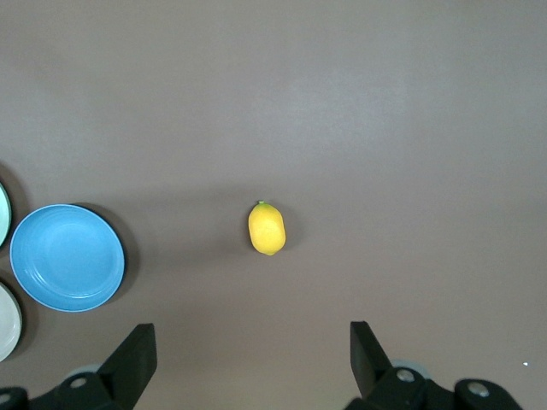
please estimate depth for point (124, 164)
About 57.3cm.
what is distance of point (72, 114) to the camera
About 55.8cm.
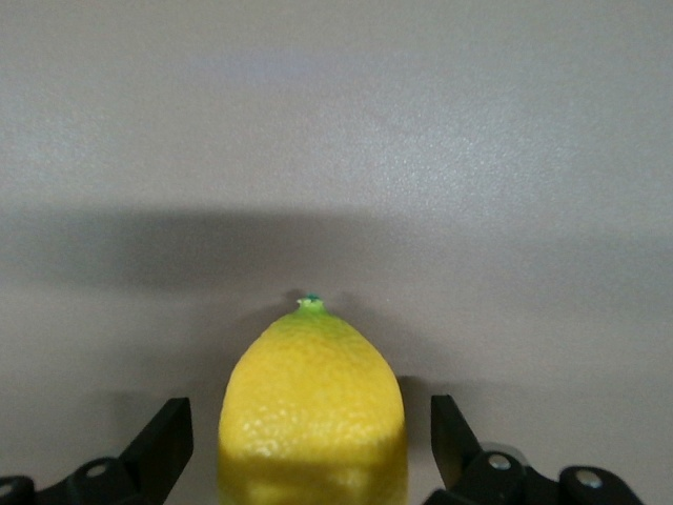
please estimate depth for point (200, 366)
About 15.8cm.
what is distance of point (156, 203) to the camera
About 15.1cm.
